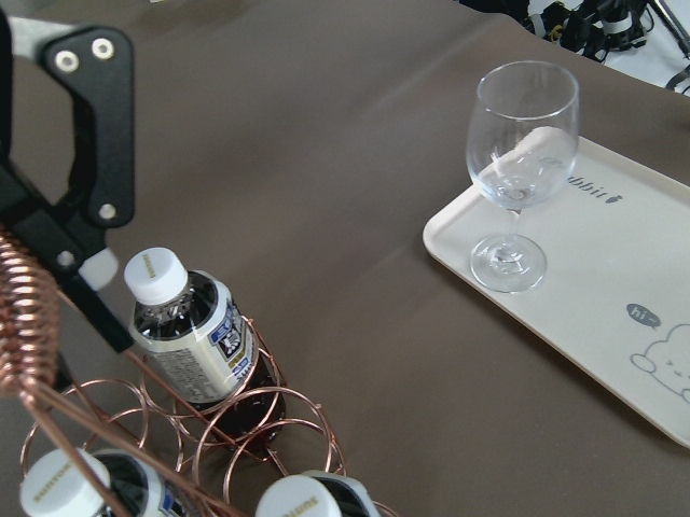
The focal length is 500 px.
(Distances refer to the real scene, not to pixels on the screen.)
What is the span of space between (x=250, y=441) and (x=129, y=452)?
175 millimetres

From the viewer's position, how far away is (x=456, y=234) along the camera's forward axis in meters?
0.510

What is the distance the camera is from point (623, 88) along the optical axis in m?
0.593

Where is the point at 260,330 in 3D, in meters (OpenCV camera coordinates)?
(-0.084, 0.072, 0.487)

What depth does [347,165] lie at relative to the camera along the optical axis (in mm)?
606

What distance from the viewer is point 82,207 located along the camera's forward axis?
158mm

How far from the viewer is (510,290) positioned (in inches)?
18.05

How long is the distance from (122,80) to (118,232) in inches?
20.51

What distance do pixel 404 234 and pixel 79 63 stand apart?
413mm

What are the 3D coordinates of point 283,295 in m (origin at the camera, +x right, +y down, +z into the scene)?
(-0.065, 0.040, 0.507)

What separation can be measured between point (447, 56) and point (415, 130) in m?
0.157

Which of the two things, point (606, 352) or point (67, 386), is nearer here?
point (67, 386)

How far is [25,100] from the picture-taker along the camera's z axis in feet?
2.799

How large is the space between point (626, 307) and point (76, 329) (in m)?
0.542

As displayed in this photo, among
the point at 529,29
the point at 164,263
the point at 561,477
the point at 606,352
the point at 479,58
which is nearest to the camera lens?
the point at 164,263

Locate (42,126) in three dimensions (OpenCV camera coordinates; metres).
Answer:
(-0.484, -0.208, 0.792)

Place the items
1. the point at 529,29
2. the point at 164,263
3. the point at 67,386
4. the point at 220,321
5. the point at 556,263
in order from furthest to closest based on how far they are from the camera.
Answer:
the point at 529,29, the point at 556,263, the point at 220,321, the point at 164,263, the point at 67,386

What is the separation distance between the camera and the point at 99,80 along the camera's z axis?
14.0 centimetres

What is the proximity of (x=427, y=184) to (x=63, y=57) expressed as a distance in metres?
0.460

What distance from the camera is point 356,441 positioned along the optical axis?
407 millimetres

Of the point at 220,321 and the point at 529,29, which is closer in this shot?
the point at 220,321

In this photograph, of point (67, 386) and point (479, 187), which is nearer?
point (67, 386)

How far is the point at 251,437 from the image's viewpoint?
364 mm
